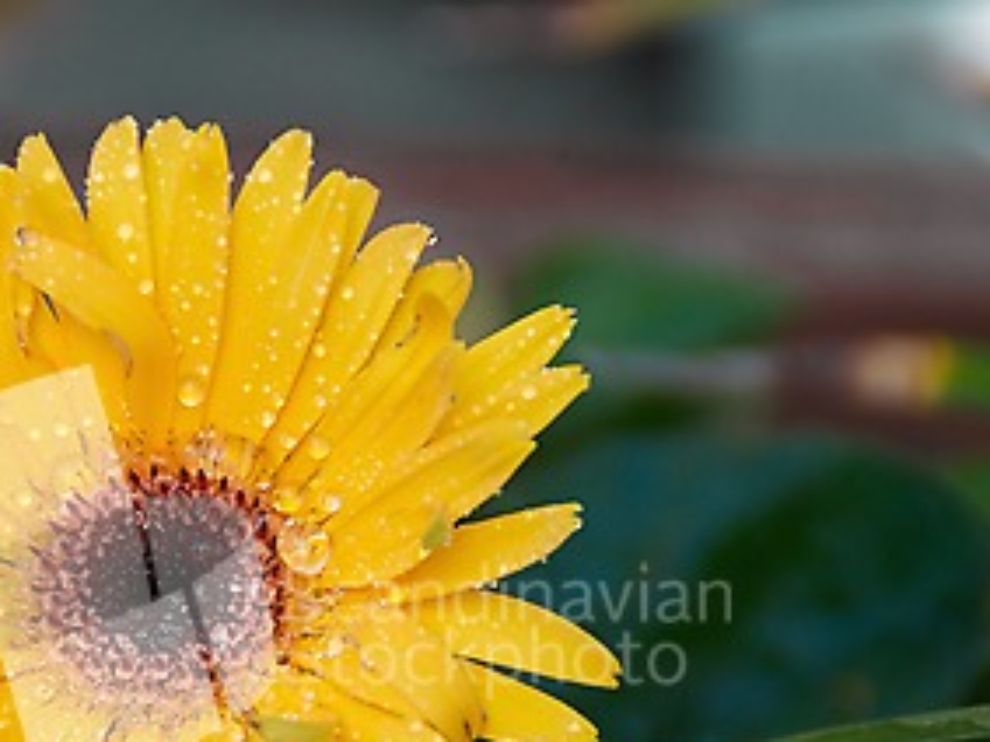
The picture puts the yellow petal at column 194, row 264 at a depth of 31.4 centimeters.
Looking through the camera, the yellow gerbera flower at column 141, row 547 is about 33.3 centimeters away.
